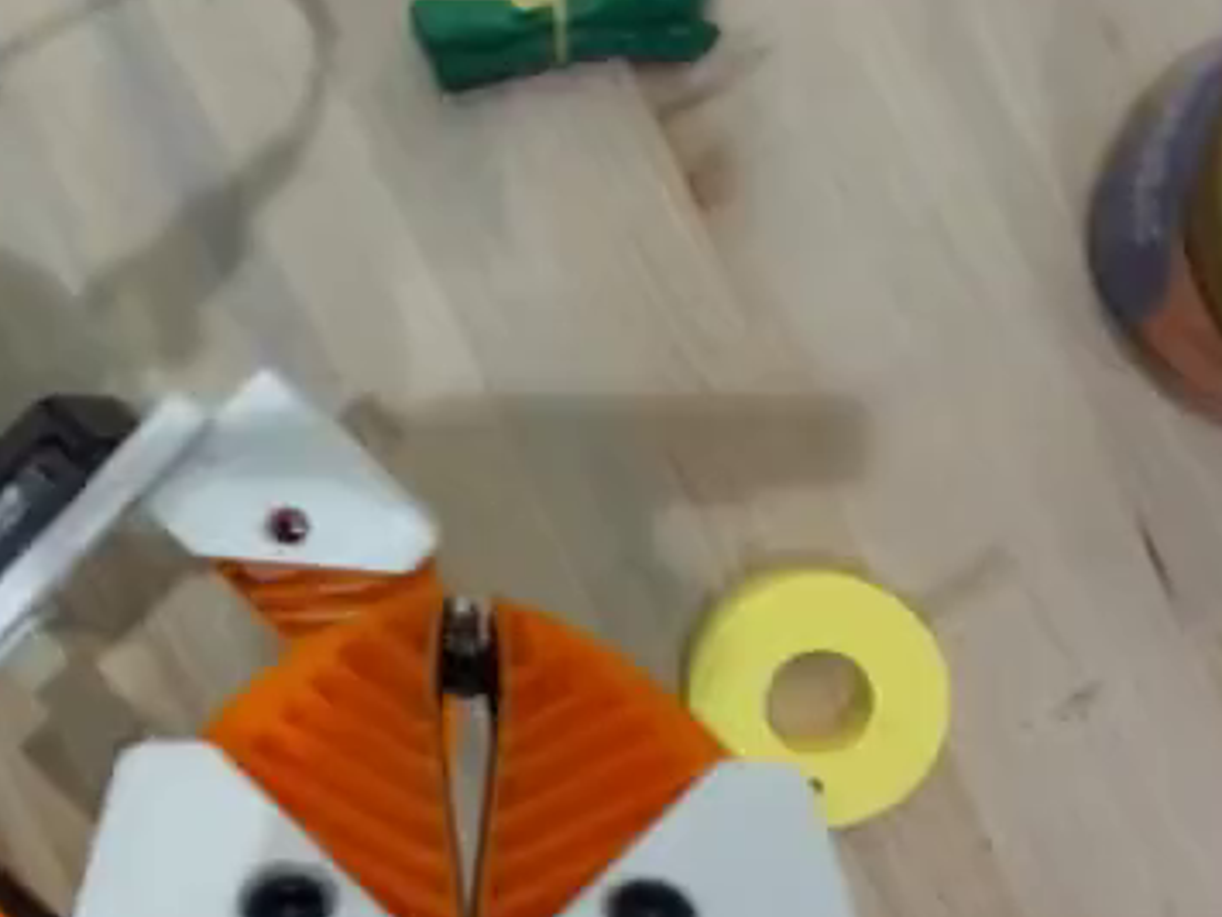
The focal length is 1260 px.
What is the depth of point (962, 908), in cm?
45.8
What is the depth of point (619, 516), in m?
0.440
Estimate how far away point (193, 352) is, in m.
0.434
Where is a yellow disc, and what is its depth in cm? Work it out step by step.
Location: (794, 616)
Edge pixels: (721, 605), (933, 763)
Size in pixels = √((933 − 721)² + (763 − 605)²) = 264 px
Physical size ≈ 9.3 cm
Depth = focal length × physical size ÷ size in pixels = 1260 × 9.3 ÷ 264 = 44.4 cm
